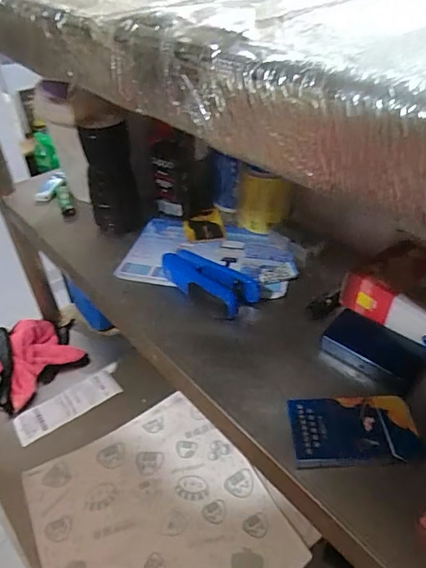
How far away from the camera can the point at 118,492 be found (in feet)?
1.918

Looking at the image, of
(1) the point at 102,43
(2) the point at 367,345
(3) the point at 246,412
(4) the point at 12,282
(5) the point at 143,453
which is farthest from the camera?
(4) the point at 12,282

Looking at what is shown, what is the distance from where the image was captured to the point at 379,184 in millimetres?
160

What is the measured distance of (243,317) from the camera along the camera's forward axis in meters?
0.475

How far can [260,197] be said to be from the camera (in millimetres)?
575

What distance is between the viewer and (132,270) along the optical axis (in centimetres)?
54.0

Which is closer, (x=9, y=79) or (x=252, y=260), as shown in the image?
(x=252, y=260)

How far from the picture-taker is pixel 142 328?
0.471 metres

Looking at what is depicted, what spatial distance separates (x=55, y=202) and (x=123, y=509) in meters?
0.434

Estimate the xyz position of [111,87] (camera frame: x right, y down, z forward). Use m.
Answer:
(-0.062, -0.121, 0.272)

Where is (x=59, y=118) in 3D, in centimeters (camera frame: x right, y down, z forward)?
(-19.3, -20.8, 55.7)

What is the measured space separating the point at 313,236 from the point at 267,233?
0.196ft

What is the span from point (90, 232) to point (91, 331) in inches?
11.91

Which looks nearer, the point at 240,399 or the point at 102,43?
the point at 102,43

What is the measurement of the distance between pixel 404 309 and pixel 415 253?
86 millimetres

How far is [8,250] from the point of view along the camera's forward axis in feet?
3.993

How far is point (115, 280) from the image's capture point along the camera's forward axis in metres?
0.528

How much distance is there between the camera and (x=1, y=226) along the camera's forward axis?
116.0 cm

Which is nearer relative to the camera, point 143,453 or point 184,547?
point 184,547

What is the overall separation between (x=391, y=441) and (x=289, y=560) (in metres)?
0.257

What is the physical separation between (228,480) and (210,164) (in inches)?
17.01

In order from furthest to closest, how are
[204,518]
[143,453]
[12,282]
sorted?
[12,282], [143,453], [204,518]

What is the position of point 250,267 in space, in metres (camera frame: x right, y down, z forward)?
(0.046, -0.020, 0.538)
